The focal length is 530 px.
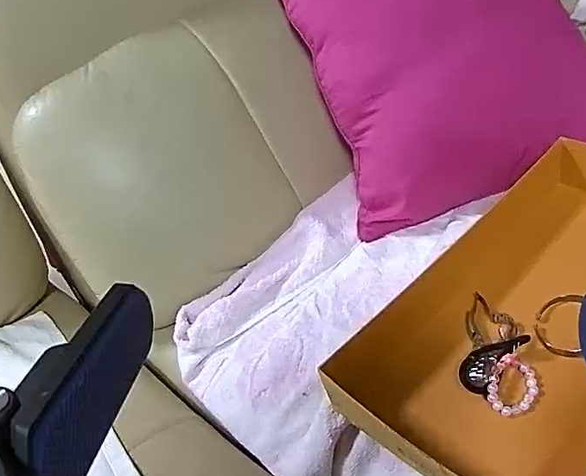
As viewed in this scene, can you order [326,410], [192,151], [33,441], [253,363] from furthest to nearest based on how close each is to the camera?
[192,151], [253,363], [326,410], [33,441]

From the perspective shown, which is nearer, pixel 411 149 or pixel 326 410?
pixel 326 410

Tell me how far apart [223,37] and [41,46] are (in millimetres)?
221

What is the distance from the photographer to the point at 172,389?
0.549 metres

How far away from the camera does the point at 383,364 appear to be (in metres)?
0.423

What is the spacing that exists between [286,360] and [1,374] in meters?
0.302

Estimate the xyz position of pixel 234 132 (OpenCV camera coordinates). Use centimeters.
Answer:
(-6.3, -11.0, 55.2)

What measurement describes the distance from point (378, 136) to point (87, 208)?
30.6 cm

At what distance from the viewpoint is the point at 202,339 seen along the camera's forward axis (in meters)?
0.514

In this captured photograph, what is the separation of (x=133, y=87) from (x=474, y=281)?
15.48 inches

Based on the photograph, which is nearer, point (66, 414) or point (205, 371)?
point (66, 414)

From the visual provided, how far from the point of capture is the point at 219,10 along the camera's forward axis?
58.6 centimetres

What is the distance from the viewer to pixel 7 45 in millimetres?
531

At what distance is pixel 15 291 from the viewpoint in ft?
1.930

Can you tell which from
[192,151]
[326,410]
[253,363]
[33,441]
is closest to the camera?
[33,441]

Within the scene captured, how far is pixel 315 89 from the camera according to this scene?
1.918ft

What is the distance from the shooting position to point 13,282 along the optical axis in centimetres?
58.7

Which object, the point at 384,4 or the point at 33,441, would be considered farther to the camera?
the point at 384,4

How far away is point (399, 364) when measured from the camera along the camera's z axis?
0.424m

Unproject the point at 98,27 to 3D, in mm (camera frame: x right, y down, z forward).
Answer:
(-237, -236, 562)

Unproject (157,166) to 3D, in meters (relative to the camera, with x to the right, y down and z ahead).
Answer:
(-0.140, -0.070, 0.531)

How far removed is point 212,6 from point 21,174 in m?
0.301

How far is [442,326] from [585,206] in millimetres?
215
